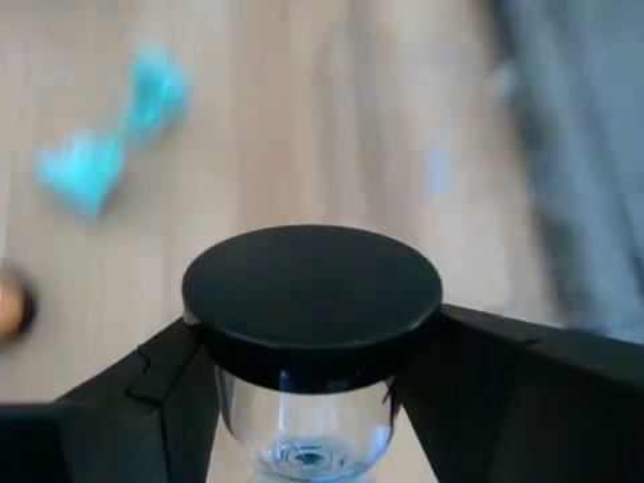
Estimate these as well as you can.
Can I get the width of the black top cap at (x=314, y=297)? Reply in plain English.
I'd say 4 centimeters.
How far into the scene is the black top cap at (x=314, y=297), counting from the camera? Reply in plain English.
It's 8 centimeters away.
